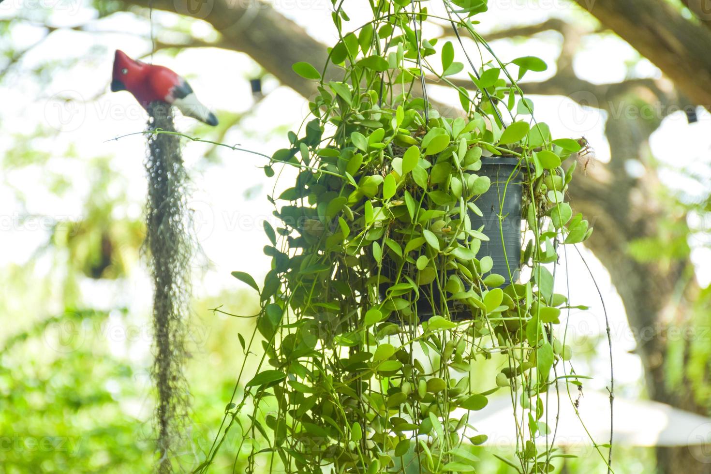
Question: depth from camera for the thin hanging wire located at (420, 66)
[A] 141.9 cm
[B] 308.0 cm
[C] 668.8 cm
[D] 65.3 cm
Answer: D

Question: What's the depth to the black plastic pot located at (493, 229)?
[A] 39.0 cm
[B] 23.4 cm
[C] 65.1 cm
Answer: C

